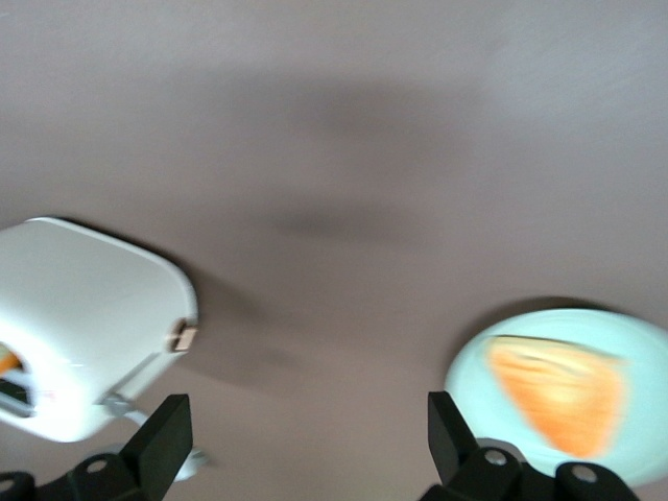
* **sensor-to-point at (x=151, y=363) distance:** 40 centimetres
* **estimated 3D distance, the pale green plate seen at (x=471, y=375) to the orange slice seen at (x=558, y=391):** 8 centimetres
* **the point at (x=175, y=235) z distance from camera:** 44 centimetres
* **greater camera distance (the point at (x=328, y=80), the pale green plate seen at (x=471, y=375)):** the pale green plate seen at (x=471, y=375)
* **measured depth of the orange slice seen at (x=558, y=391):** 34 centimetres
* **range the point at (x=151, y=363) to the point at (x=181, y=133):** 23 centimetres
